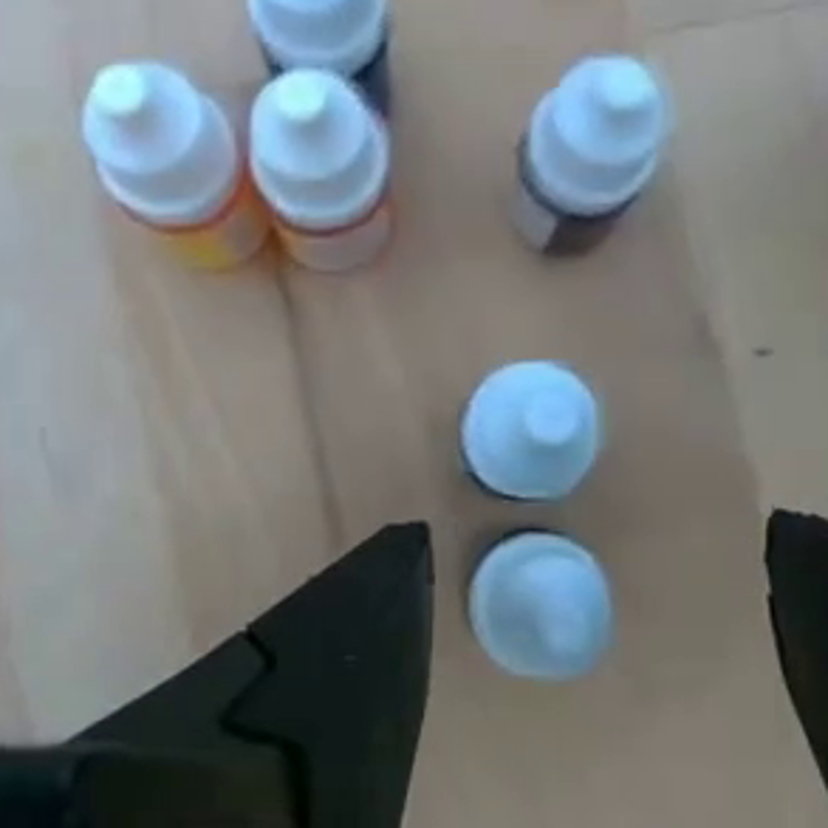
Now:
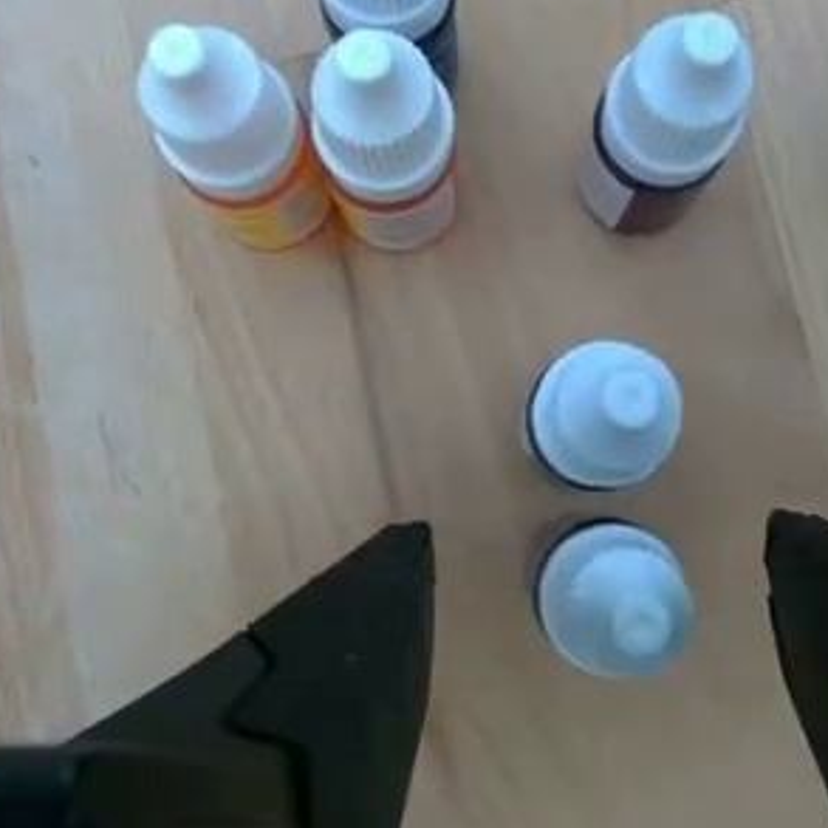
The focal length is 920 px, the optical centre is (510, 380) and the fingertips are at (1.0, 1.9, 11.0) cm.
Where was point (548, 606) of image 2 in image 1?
[479, 611]
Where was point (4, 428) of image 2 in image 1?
out of view
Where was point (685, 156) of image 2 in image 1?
[604, 188]
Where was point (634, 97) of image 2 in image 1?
[555, 135]
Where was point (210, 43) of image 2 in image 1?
[152, 82]
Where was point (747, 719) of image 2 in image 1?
[663, 716]
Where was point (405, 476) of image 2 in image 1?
[343, 487]
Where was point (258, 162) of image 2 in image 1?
[198, 191]
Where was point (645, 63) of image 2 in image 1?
[565, 104]
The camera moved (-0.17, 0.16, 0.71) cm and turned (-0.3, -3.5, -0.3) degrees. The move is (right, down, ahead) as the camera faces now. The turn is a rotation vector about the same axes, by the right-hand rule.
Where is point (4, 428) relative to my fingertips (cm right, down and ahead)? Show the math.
Same point in image 1: out of view, so can't triangulate
Depth ≈ 13.7 cm
Right of the camera = (x - centre x) × depth / focal length = (4 - 510) × 13.7 / 920 = -7.5 cm
Down from the camera = (y - centre y) × depth / focal length = (428 - 380) × 13.7 / 920 = 0.7 cm
From the fingertips = (right, down, depth) - fingertips = (-7.5, 0.7, 13.7) - (1.0, 1.9, 11.0) = (-8.5, -1.2, 2.7) cm
Is that point where the fingertips would close? no
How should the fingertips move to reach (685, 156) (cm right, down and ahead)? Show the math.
Same point in image 1: (604, 188)
Lens distortion: small
Without the rotation = (604, 188) rotated by (0.3, 3.5, 0.3) degrees = (662, 182)
Parallax in y = 182 - 156 = 26 px
Pixels from centre = 182 - 380 = -198 px
Depth = (focal length × move down - pixels from centre × move ahead) / parallax = (920 × 0.16 - (-198) × 0.71) / 26 = (147.2 - (-140.58)) / 26 = 287.78 / 26 = 11.1 cm
Right of the camera = (x - centre x) × depth / focal length = (685 - 510) × 11.1 / 920 = 2.1 cm
Down from the camera = (y - centre y) × depth / focal length = (156 - 380) × 11.1 / 920 = -2.7 cm
From the fingertips = (right, down, depth) - fingertips = (2.1, -2.7, 11.1) - (1.0, 1.9, 11.0) = (1.1, -4.6, 0.1) cm
Is that point where the fingertips would close? no
